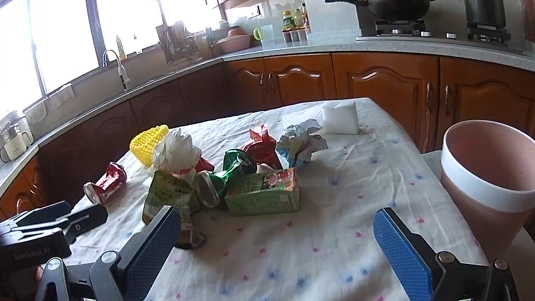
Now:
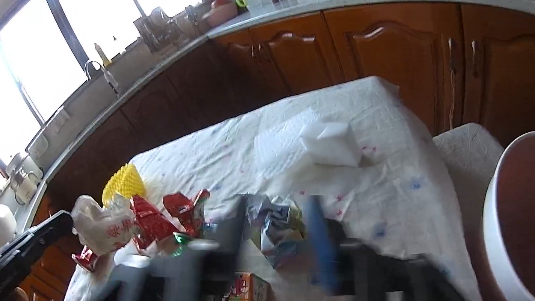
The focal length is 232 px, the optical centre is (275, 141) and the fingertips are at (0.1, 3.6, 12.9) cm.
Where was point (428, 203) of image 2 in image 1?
[403, 149]
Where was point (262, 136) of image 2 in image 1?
[288, 115]
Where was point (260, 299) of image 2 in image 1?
[296, 191]
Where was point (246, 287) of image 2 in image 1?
[291, 174]
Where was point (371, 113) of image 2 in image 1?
[365, 111]
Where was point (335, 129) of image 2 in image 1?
[347, 103]
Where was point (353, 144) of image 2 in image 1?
[356, 115]
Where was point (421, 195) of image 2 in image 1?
[398, 146]
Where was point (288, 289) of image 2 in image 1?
[314, 188]
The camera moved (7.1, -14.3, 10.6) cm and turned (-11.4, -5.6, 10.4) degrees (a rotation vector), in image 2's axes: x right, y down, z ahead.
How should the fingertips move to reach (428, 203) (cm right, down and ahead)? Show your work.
Same point in image 1: (403, 149)
Lens distortion: too large to triangulate
Depth ~ 17.7 cm
Right of the camera ~ 14.4 cm
Down from the camera ~ 5.9 cm
From the fingertips = (right, down, depth) - fingertips = (14.4, 5.9, 17.7) - (0.1, 3.6, 12.9) = (14.3, 2.3, 4.8) cm
If I closed now, would that point be between the fingertips? no
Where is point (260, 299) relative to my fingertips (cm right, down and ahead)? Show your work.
Same point in image 1: (296, 191)
Lens distortion: too large to triangulate
Depth ~ 16.8 cm
Right of the camera ~ -1.3 cm
Down from the camera ~ 13.9 cm
From the fingertips = (right, down, depth) - fingertips = (-1.3, 13.9, 16.8) - (0.1, 3.6, 12.9) = (-1.4, 10.3, 3.9) cm
If I closed now, would that point be between the fingertips? no
